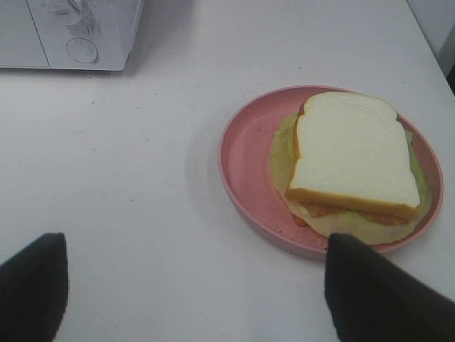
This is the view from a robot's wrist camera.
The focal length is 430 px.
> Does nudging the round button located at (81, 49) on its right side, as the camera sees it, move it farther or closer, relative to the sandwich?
farther
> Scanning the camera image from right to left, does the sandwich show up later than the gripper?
no
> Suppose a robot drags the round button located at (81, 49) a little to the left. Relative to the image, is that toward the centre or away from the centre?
away from the centre
